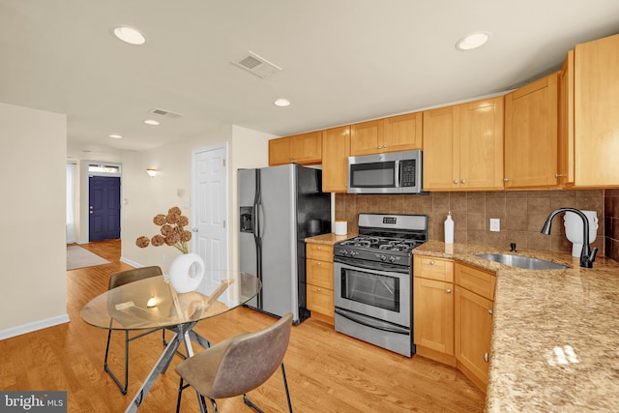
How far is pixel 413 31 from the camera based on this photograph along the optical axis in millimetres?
1549

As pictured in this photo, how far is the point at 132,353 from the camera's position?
241 centimetres

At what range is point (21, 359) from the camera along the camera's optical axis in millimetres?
2301

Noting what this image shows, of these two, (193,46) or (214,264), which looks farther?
(214,264)

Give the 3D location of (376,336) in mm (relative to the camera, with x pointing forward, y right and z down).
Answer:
(2482, 618, 1192)

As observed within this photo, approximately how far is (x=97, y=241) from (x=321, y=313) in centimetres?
775

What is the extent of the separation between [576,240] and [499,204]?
613mm

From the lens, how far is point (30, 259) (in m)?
2.86

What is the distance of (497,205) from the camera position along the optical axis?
99.3 inches

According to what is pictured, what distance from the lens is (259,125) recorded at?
3.37 m

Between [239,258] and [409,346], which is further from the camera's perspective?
[239,258]

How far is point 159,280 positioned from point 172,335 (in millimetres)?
1002

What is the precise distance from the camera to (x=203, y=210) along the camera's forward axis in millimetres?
3852

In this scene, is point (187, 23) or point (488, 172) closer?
point (187, 23)

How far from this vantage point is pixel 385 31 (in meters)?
1.55

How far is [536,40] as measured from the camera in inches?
63.6

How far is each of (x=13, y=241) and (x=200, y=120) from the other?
2268 mm

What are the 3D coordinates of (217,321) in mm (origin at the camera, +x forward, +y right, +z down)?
(3043, -1042, 1298)

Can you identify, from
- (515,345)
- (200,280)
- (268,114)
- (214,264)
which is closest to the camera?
(515,345)

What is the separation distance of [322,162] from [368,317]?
1.79 metres

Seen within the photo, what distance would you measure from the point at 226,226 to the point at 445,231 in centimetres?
256

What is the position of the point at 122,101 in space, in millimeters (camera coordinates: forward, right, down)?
(2637, -1829, -1030)

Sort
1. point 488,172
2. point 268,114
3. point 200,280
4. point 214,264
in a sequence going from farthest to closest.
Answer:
point 214,264 → point 268,114 → point 488,172 → point 200,280
